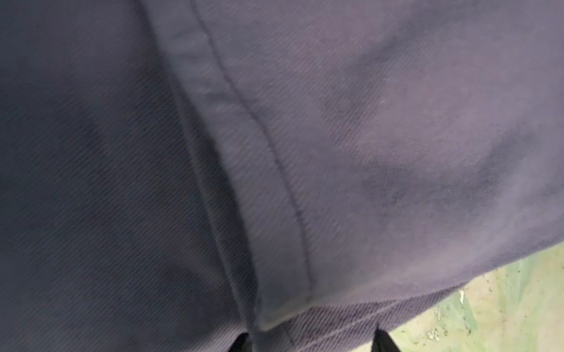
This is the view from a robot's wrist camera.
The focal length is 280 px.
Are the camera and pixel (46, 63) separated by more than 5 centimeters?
Yes
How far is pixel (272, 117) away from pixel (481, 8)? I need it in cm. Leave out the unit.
9
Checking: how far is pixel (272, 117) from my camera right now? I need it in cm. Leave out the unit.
9
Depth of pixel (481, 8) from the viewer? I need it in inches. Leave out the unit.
4
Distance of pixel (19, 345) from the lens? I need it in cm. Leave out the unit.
10
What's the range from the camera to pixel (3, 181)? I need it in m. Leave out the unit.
0.09
